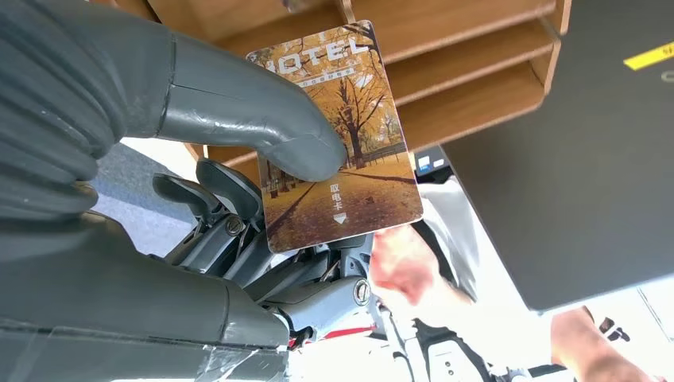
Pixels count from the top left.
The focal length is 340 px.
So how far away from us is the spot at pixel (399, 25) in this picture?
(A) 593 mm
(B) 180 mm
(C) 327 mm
B
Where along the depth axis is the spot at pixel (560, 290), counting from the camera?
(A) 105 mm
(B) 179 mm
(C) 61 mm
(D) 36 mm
B
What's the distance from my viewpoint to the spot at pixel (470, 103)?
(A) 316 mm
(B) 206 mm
B
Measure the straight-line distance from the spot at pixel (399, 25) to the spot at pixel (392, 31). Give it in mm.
5 mm.
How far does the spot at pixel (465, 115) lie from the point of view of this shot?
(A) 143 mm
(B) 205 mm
B
